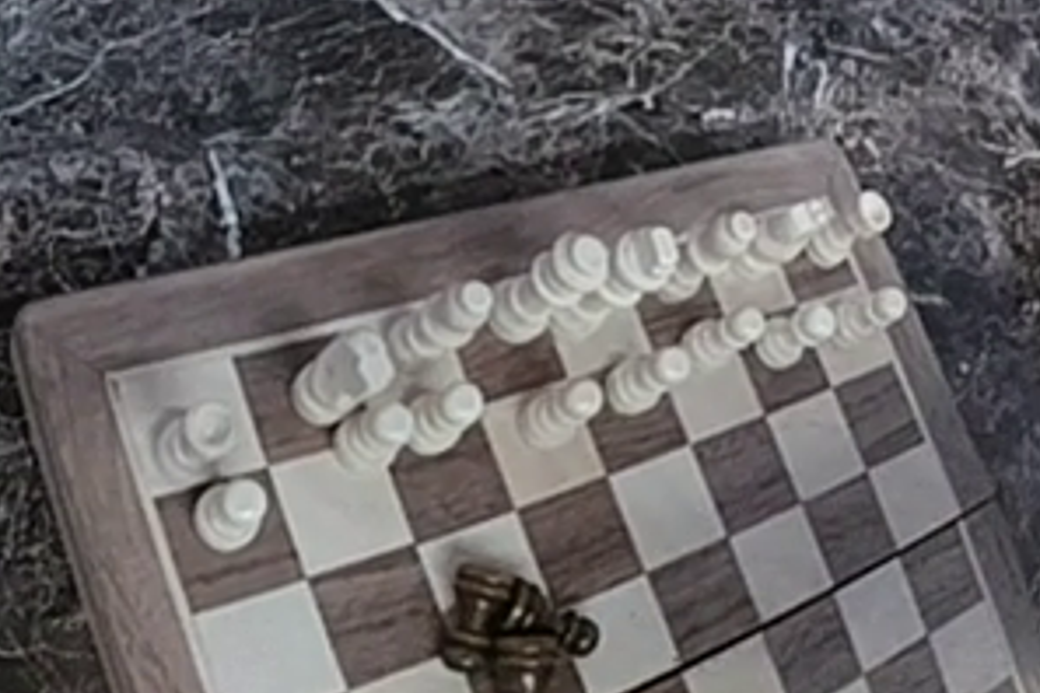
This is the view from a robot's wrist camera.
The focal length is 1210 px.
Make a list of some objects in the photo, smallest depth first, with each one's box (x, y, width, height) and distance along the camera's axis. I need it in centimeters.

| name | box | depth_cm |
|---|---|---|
| white chess piece | [193, 480, 77, 73] | 26.1 |
| white chess piece | [154, 402, 84, 81] | 26.2 |
| white chess piece | [291, 329, 105, 98] | 27.5 |
| white chess piece | [333, 402, 80, 70] | 28.9 |
| white chess piece | [406, 382, 77, 73] | 29.4 |
| white chess piece | [385, 280, 109, 91] | 29.5 |
| white chess piece | [490, 234, 119, 109] | 29.9 |
| white chess piece | [595, 224, 88, 84] | 30.5 |
| white chess piece | [518, 378, 88, 70] | 31.3 |
| white chess piece | [606, 346, 87, 70] | 32.8 |
| white chess piece | [683, 308, 84, 63] | 34.8 |
| white chess piece | [746, 200, 80, 70] | 35.5 |
| white chess piece | [805, 192, 88, 78] | 37.1 |

